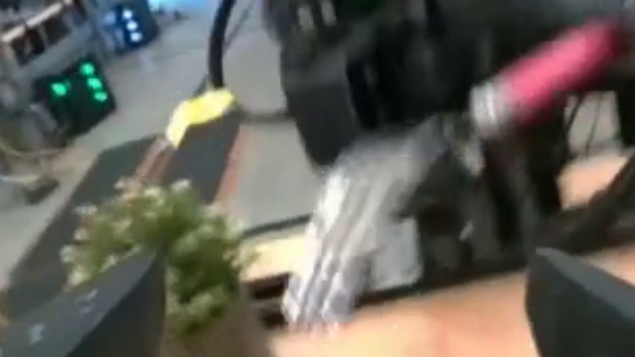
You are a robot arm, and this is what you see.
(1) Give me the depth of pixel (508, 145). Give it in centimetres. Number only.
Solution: 31.0
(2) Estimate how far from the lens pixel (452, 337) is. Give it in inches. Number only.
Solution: 25.5
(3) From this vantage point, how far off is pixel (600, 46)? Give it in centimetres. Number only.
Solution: 25.8
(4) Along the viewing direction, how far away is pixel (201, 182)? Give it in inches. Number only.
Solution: 132.3
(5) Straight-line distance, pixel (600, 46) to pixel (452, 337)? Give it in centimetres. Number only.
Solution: 44.0
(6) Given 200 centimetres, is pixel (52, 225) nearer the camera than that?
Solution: no
